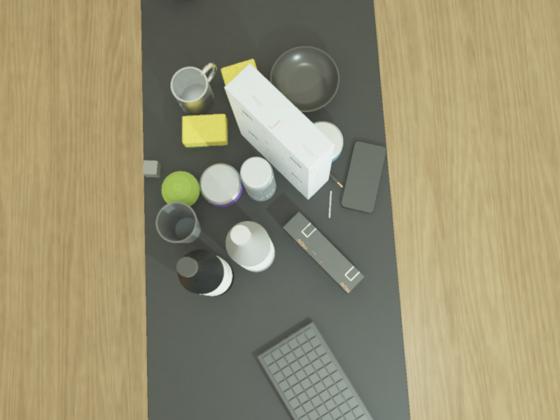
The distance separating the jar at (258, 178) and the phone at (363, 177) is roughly 0.24 m.
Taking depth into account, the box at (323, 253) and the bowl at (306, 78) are 0.38 m apart.
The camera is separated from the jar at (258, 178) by 1.09 m.
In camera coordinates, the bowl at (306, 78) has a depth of 1.26 m.
